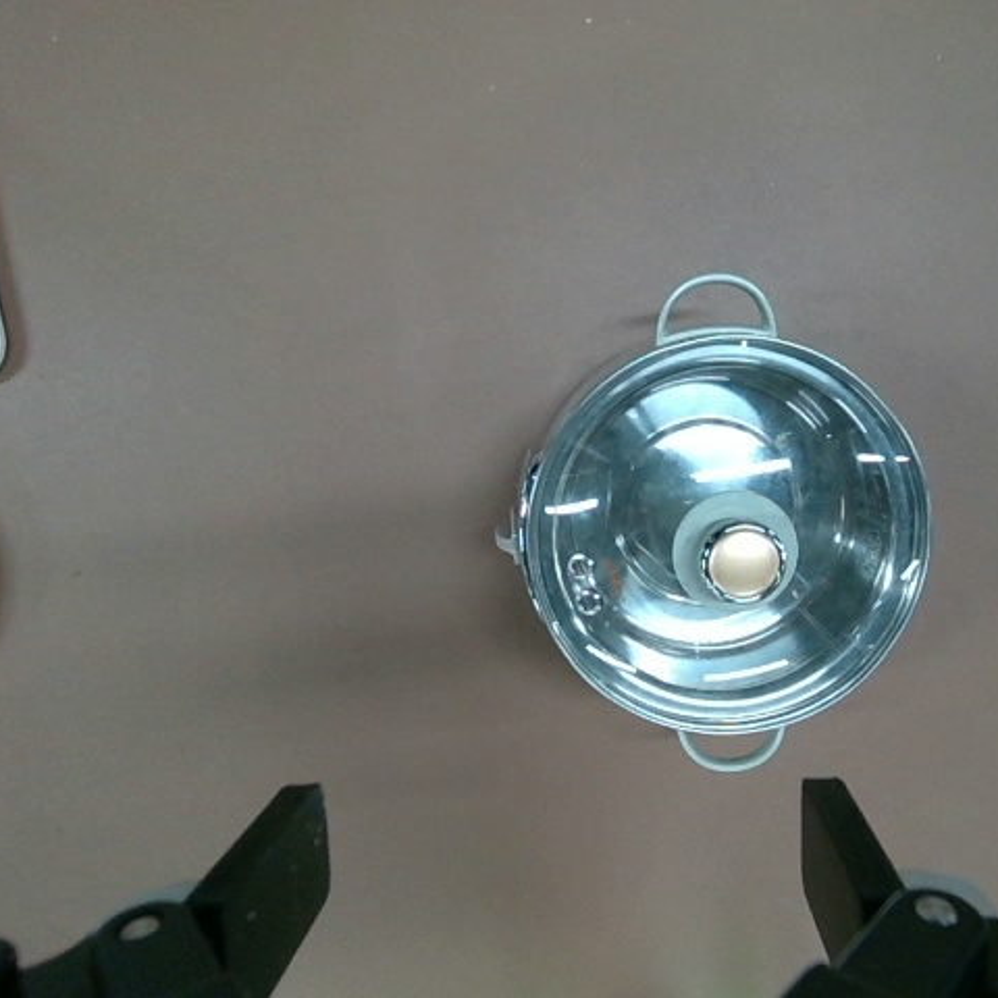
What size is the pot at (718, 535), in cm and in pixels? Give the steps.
Real span ≈ 23.8 cm
Opposite edges: (587, 678), (864, 384)
Apparent span = √((864 - 587)² + (678 - 384)²) = 404 px
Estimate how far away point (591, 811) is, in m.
0.640
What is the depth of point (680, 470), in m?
0.577
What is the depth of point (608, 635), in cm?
50.2
